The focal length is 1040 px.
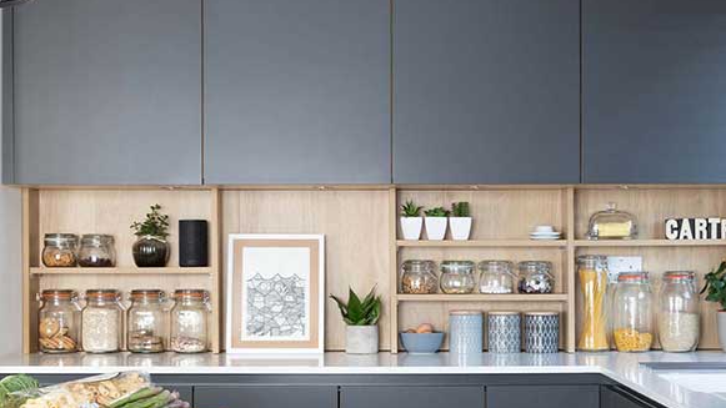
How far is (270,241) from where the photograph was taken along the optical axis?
13.7 ft

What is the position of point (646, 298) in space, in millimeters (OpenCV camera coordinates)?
(1111, 372, 4057)

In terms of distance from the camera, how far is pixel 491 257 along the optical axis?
4.21m

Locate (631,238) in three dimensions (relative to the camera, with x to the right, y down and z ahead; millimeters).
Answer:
(1054, 137, 4067)

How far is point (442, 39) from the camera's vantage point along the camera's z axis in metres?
3.82

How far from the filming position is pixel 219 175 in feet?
12.6

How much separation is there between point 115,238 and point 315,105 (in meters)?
1.04

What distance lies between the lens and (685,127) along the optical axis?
3.78 metres

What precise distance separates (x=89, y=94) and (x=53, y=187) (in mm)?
472

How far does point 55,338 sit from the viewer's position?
4049 mm

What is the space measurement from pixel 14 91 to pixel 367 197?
140 cm

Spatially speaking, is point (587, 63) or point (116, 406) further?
point (587, 63)

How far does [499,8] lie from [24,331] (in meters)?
2.19

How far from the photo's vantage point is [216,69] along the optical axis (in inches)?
151

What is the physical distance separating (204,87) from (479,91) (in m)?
1.01

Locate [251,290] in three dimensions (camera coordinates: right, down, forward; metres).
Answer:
(-0.44, 0.34, 4.14)

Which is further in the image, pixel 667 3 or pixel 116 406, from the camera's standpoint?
pixel 667 3

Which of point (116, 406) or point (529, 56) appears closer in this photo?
point (116, 406)

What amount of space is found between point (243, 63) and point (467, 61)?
2.70 feet

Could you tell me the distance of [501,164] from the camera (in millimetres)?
3803

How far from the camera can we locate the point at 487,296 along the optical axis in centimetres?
401
